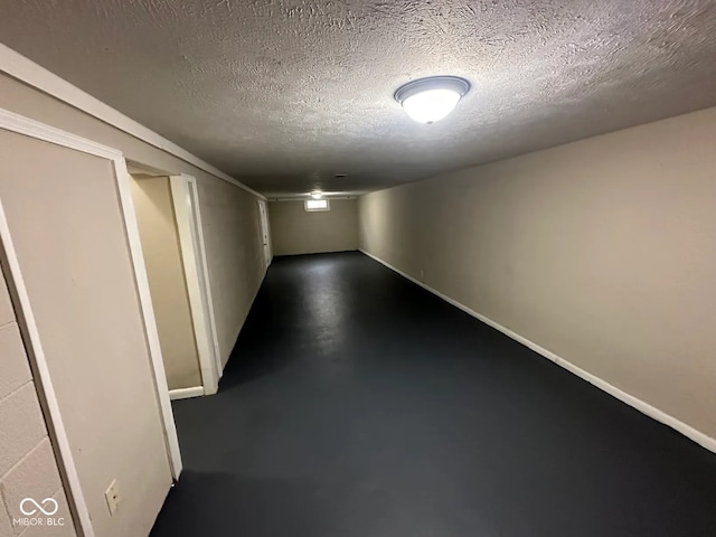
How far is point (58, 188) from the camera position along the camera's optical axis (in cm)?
112

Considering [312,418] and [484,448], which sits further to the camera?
[312,418]

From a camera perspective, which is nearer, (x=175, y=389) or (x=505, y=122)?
(x=505, y=122)

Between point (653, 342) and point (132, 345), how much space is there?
3.23m

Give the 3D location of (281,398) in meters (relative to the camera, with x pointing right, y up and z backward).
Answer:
(-0.64, -1.09, -2.62)

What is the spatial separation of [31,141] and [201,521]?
5.93 feet

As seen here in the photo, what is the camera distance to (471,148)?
2.75 m

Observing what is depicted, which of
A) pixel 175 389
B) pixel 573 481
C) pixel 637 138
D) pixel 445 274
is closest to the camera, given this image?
pixel 573 481

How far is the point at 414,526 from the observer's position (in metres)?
1.52

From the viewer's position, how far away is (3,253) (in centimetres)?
87

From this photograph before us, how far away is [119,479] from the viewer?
1343 millimetres

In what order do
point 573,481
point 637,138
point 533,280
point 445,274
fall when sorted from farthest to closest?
point 445,274 → point 533,280 → point 637,138 → point 573,481

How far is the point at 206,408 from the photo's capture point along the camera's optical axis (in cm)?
253

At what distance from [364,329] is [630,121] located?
3.13 meters

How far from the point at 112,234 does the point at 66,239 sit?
0.96 feet

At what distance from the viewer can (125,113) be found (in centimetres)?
151

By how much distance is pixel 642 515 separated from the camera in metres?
1.52

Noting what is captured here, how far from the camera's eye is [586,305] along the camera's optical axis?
105 inches

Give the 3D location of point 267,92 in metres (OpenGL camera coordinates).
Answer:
(-0.37, 0.73, -1.30)

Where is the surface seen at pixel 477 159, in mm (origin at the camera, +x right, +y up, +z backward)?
(1304, 1193, -3441)

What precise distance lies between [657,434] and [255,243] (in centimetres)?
602

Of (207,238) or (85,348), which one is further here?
(207,238)

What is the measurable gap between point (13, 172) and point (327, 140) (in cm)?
164
